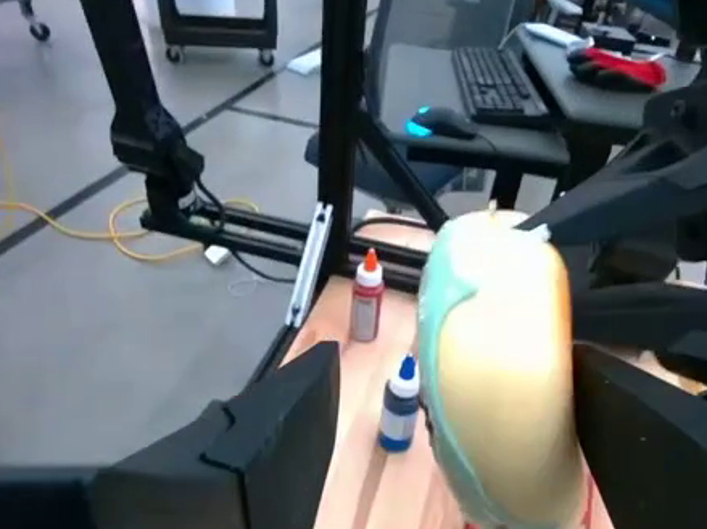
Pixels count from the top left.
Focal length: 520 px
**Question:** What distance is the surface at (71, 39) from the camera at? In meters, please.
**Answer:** 4.07 m.

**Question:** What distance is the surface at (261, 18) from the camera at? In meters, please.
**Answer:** 3.82 m.

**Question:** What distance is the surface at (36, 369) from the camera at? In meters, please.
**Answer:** 1.63 m.

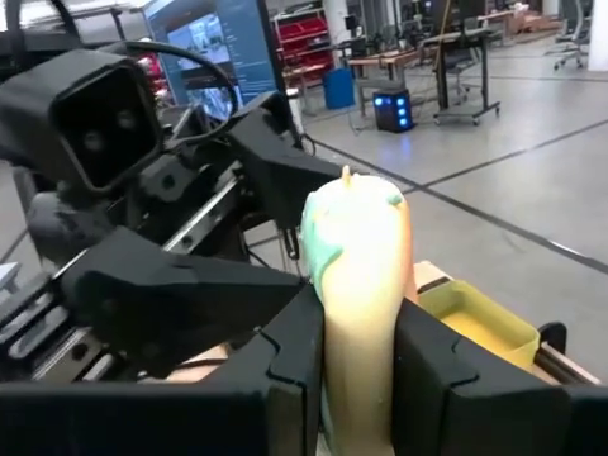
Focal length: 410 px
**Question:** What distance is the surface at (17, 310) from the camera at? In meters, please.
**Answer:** 0.14 m.

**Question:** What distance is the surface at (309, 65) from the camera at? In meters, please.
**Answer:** 6.07 m.

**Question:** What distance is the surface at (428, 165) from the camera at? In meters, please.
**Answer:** 3.76 m.

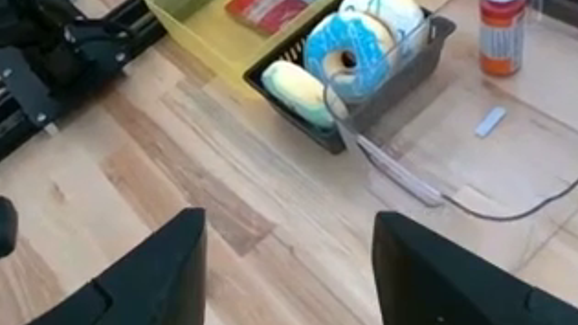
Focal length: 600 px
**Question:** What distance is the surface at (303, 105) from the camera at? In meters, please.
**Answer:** 0.49 m.

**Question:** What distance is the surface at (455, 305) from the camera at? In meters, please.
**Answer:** 0.08 m.

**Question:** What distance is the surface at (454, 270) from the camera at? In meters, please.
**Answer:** 0.08 m.

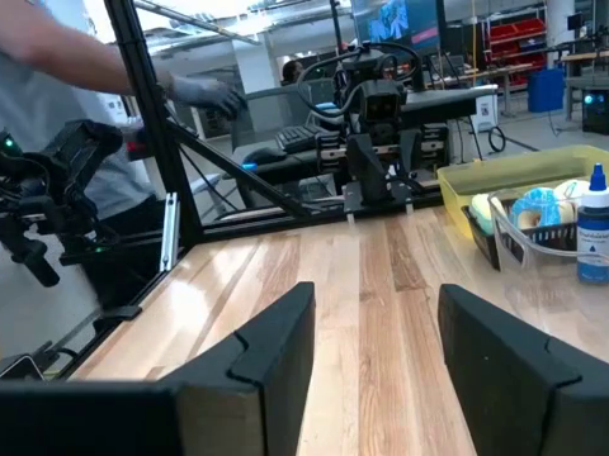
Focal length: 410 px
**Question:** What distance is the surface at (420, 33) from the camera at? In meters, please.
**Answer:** 1.01 m.

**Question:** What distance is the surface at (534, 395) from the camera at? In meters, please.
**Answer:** 0.06 m.

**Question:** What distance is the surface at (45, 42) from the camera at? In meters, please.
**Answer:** 0.74 m.

